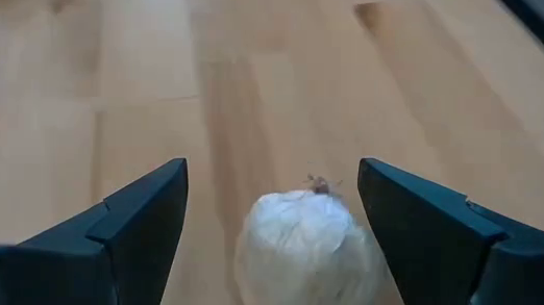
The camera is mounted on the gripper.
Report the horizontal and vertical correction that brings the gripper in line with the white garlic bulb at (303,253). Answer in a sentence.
Slide 5 millimeters right and 3 millimeters down.
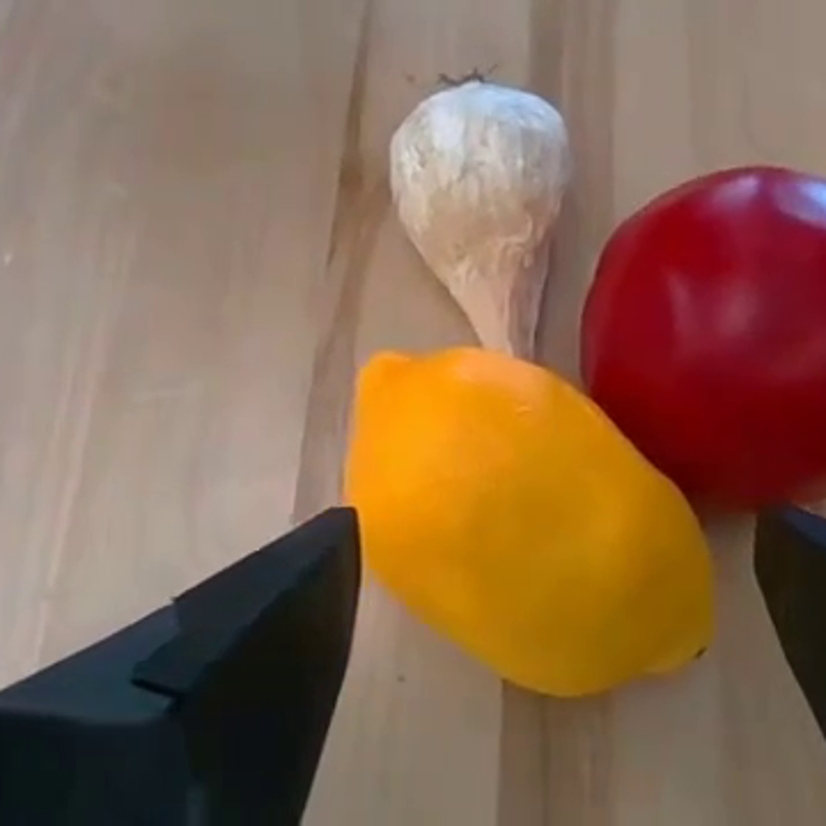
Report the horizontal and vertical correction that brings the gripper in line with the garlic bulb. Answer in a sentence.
Slide 11 millimeters left and 46 millimeters up.
